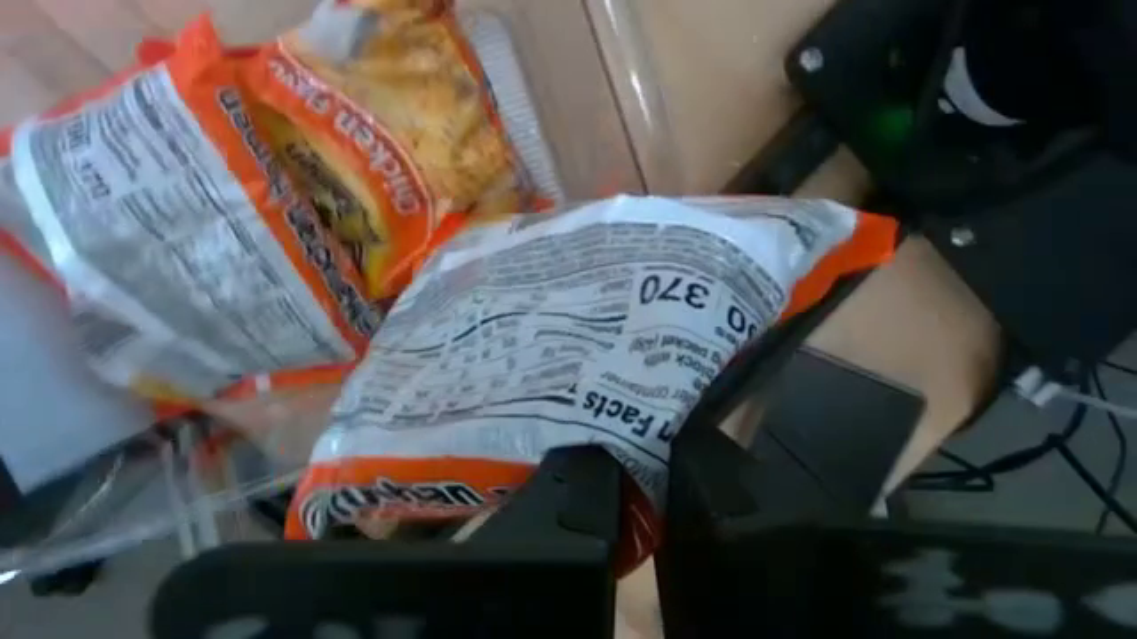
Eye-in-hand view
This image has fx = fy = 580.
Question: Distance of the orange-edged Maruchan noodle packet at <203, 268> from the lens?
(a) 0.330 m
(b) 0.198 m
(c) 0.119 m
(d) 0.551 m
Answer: (b)

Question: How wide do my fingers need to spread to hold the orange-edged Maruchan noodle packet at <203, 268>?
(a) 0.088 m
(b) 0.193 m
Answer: (a)

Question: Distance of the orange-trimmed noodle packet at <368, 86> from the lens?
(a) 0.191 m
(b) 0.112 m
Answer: (a)

